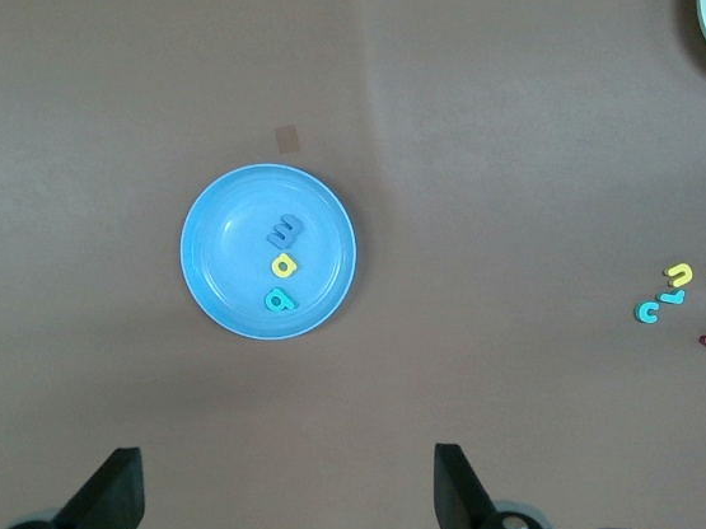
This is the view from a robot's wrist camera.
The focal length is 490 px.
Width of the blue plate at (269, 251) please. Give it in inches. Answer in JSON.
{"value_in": 7.8}
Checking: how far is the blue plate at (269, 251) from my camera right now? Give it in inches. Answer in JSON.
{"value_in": 22.6}
